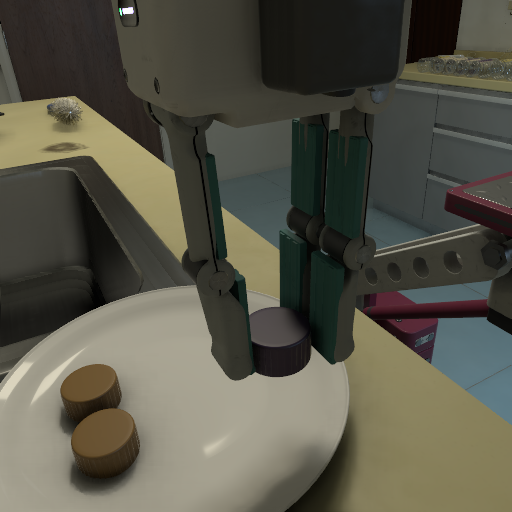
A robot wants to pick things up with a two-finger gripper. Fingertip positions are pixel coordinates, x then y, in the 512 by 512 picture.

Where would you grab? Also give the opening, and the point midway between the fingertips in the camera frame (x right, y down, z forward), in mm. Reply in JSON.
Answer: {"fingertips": [[50, 467], [158, 429]], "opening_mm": 53, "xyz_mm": [-75, 97, 228]}

